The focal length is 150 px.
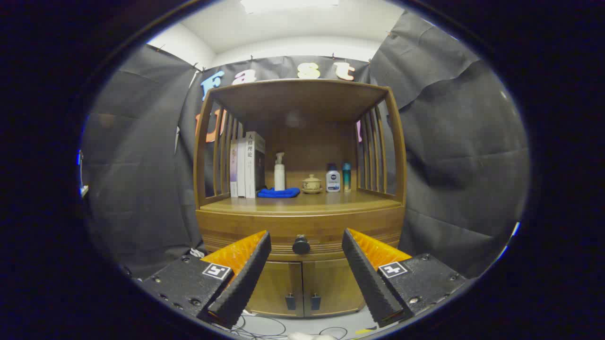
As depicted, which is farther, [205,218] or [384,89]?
[384,89]

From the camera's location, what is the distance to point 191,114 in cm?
94.2

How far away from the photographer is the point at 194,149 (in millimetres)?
307

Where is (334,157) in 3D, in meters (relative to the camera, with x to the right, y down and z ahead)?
(0.128, -0.078, 0.697)

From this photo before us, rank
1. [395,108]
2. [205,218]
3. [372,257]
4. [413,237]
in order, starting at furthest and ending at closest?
[413,237] > [395,108] > [205,218] > [372,257]

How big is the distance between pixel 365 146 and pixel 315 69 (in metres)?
1.029

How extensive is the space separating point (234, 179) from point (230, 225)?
9.79 inches

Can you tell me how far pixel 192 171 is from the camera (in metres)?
0.987

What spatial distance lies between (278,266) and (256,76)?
1421 mm

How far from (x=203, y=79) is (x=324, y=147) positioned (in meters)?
1.494

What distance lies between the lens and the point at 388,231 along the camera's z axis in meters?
0.319

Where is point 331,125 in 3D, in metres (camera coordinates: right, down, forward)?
(0.120, -0.261, 0.702)

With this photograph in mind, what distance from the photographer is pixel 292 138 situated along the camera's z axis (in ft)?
2.260

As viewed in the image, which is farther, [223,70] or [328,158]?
[223,70]

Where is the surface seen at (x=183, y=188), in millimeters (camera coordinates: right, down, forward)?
(-1050, 152, 962)

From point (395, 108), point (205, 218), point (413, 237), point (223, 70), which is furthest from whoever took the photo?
point (223, 70)

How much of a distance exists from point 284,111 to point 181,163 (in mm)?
1074

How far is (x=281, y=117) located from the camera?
61.9 cm

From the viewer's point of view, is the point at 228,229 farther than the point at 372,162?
No

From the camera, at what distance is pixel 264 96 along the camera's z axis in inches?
16.13

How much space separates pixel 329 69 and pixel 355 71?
24.9 cm

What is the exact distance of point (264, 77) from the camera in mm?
988

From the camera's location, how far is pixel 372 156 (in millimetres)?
533
